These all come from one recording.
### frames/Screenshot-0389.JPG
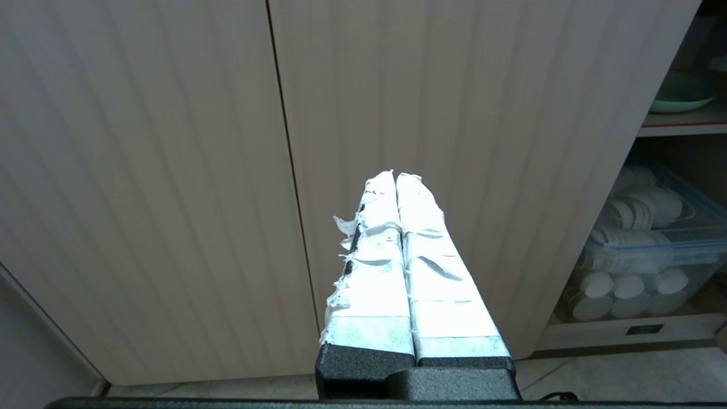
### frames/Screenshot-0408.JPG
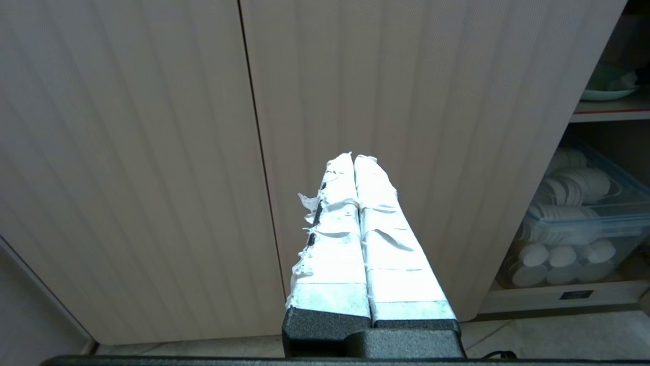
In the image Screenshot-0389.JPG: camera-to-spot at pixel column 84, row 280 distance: 54.0 centimetres
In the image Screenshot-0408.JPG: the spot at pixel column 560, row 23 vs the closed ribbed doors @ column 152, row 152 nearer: The spot at pixel column 560, row 23
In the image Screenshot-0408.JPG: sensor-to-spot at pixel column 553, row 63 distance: 38.8 centimetres
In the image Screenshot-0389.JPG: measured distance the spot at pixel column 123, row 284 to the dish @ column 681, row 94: 97.7 centimetres
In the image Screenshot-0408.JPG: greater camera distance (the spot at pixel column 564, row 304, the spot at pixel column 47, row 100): The spot at pixel column 564, row 304
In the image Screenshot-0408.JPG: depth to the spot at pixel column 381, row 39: 35.8 centimetres
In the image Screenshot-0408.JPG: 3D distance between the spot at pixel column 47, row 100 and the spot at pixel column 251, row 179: 24.8 centimetres
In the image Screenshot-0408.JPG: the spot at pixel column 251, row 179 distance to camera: 46.0 centimetres
